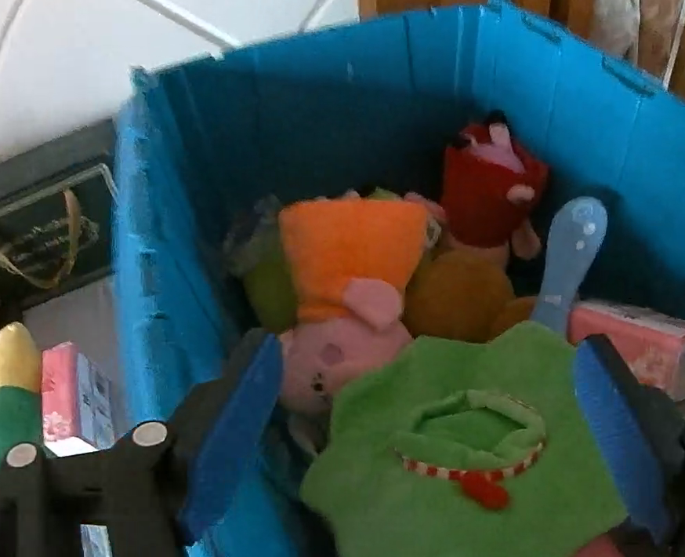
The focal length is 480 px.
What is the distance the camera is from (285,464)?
307mm

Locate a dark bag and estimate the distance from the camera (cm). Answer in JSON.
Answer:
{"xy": [34, 238], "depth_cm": 53.8}

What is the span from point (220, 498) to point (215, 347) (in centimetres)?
19.5

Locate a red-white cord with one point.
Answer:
(461, 474)

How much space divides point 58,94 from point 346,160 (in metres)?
0.438

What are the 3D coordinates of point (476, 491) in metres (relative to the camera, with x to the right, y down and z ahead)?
(0.064, 0.112, 0.225)

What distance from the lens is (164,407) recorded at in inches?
6.62

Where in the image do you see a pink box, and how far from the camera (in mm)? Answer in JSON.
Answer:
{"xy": [74, 394], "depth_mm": 420}

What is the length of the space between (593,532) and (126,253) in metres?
0.278

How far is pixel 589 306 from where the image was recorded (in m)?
0.327

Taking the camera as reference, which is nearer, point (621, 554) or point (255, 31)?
point (621, 554)

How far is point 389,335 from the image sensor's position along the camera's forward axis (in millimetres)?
366

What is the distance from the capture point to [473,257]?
452 mm

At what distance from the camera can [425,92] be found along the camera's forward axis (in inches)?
19.96

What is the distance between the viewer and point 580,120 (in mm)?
387

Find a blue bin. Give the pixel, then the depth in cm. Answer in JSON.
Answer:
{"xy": [661, 128], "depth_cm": 30.4}

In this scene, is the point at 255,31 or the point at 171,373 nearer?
the point at 171,373

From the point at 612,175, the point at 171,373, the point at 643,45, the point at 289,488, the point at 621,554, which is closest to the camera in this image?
the point at 171,373

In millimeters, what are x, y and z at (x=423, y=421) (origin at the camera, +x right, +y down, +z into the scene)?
(49, 92, 295)

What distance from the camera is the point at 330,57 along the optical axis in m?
0.446

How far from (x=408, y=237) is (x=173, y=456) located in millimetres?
331
